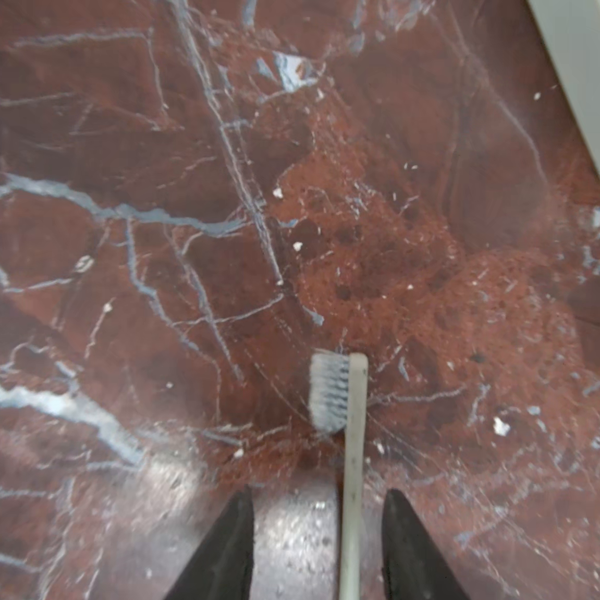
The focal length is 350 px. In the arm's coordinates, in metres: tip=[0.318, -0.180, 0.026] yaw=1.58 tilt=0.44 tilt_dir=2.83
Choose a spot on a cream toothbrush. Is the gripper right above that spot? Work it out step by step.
Cream toothbrush: pixel (338, 372)
Where the gripper would land: (309, 478)
Error right in the image ≈ 0.009 m
Error up in the image ≈ 0.032 m
Image right, in the arm's axes = (cos(yaw), sin(yaw)) = (cos(1.58), sin(1.58)) = (-0.009, 1.000)
Image up, in the arm's axes = (-sin(yaw), cos(yaw)) = (-1.000, -0.009)
Move = error right × image right + error up × image up = 0.009 × (-0.009, 1.000) + 0.032 × (-1.000, -0.009) = (-0.032, 0.009) m
Goal = tip + move = (0.318, -0.180) + (-0.032, 0.009) = (0.286, -0.171) m
Length of the move = √((-0.032)² + 0.009²) = 0.033 m
Lined up (within 0.02 m)? 0.033 ≥ 0.02, so no
